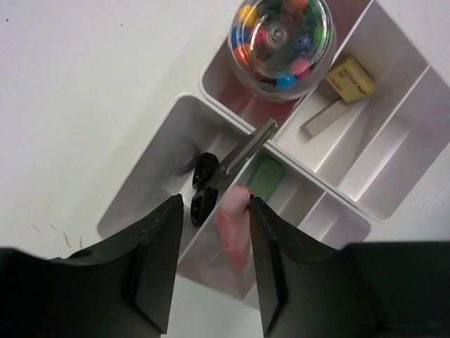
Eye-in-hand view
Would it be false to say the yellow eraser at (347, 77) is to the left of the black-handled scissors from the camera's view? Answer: Yes.
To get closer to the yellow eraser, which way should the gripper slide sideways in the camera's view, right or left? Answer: Right.
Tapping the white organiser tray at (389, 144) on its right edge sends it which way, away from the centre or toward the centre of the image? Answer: Toward the centre.
